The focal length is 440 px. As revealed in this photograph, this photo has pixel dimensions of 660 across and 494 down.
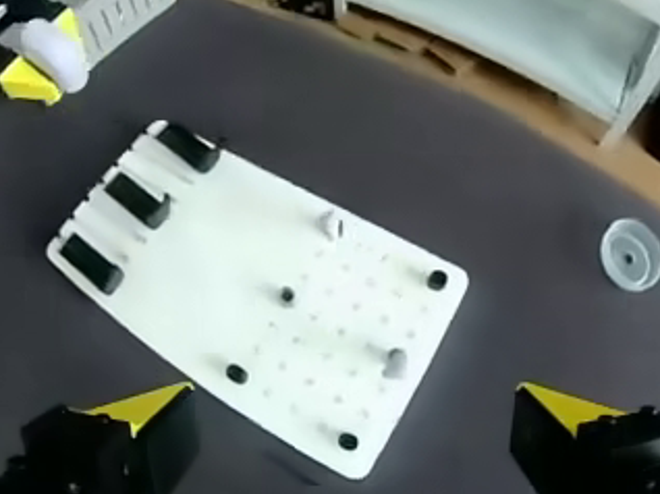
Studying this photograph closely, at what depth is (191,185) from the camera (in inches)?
13.18

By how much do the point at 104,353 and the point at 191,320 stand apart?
0.243 ft

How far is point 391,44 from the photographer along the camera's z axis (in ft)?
5.035

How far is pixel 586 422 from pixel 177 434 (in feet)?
0.296

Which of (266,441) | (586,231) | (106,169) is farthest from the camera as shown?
(106,169)

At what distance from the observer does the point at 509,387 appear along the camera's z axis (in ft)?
0.880

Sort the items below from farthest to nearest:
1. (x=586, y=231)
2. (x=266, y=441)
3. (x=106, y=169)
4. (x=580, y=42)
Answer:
(x=580, y=42), (x=106, y=169), (x=586, y=231), (x=266, y=441)

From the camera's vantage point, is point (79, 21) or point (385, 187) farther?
point (79, 21)

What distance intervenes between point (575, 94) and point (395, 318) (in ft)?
4.304

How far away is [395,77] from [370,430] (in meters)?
0.311

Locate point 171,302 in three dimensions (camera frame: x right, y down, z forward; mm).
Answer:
(-111, 38, 292)

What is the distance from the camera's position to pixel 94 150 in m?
0.364

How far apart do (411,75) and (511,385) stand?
29.3 cm

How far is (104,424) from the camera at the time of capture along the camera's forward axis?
73mm

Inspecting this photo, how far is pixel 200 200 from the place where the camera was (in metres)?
0.329

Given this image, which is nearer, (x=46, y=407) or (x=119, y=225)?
(x=46, y=407)

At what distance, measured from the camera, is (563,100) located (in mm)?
1406

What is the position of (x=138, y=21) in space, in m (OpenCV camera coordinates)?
(-0.239, -0.269, 0.446)

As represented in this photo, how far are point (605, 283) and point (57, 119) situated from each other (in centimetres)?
54.1

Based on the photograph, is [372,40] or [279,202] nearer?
[279,202]

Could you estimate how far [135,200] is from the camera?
0.303 metres

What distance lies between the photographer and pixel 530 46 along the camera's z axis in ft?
4.283

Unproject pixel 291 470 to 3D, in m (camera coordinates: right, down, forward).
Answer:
(-0.026, 0.139, 0.249)
